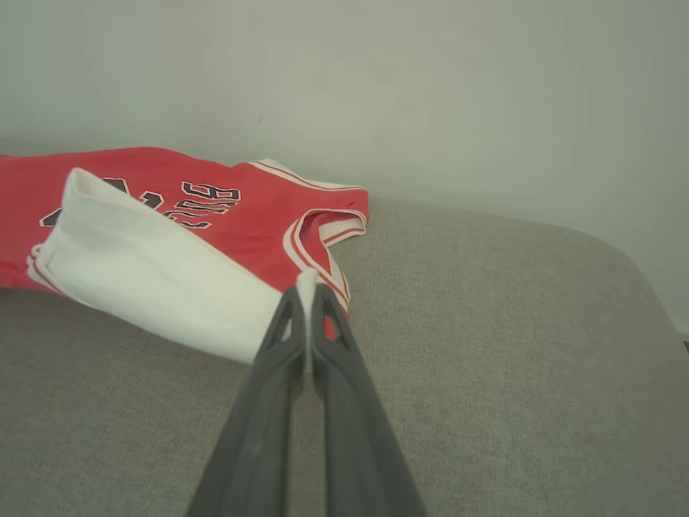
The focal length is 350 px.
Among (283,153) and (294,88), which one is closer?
(294,88)

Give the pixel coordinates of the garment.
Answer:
(148, 265)

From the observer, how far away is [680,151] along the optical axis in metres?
0.462

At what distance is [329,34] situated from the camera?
447 millimetres

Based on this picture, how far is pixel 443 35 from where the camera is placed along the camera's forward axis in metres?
0.430

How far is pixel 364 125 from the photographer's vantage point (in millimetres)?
513

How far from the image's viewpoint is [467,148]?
51.2cm

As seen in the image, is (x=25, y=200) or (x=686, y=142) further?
(x=686, y=142)

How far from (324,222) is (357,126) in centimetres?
22.9

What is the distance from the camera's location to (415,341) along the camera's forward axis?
0.870 feet

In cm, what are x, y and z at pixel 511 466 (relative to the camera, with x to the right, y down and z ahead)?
(10.4, 12.9, 21.1)

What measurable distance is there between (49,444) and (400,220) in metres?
0.347

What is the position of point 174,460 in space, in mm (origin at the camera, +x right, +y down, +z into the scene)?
(-100, 119, 189)

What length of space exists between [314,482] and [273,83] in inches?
19.21

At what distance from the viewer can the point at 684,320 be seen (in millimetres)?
632

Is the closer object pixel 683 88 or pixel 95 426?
pixel 95 426

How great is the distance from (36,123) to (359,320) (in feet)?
2.364

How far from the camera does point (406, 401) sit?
0.756 feet
